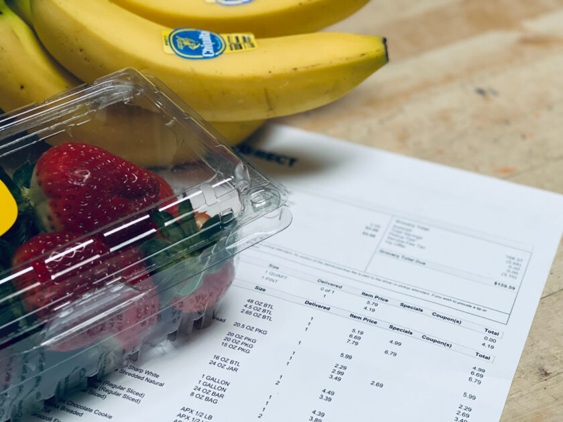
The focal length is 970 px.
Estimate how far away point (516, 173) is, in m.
0.421
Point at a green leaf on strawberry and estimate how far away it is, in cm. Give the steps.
Position in the image: (179, 250)
Edge pixels: (163, 305), (189, 200)
Span in pixels = √((189 − 163)² + (305 − 200)²) = 108 px
Real span ≈ 3.4 cm
Distance from the camera = focal length × real span / span in pixels = 970 × 3.4 / 108 = 30.5 cm
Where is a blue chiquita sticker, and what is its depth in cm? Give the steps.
Position in the image: (196, 43)
Edge pixels: (168, 40), (224, 47)
Span in pixels = √((224 − 168)² + (47 − 40)²) = 56 px
Real span ≈ 2.2 cm
Distance from the camera = focal length × real span / span in pixels = 970 × 2.2 / 56 = 38.1 cm
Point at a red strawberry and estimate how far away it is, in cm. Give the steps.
Position in the image: (81, 280)
Edge pixels: (14, 256), (155, 321)
Span in pixels = √((155 − 14)² + (321 − 256)²) = 155 px
Real span ≈ 4.8 cm
Distance from the camera = focal length × real span / span in pixels = 970 × 4.8 / 155 = 30.0 cm
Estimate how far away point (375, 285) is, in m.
0.362
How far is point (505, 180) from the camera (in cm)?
41.6
